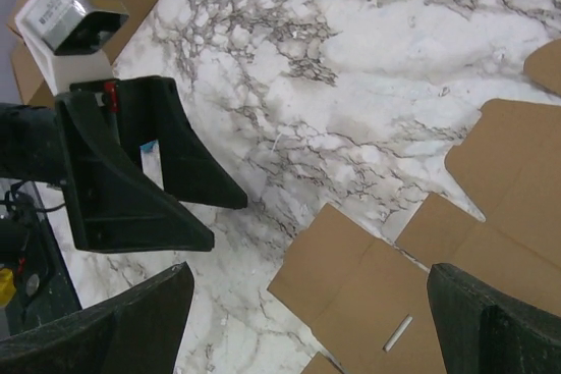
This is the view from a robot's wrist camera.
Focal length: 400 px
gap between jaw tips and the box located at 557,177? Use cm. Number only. 18.5
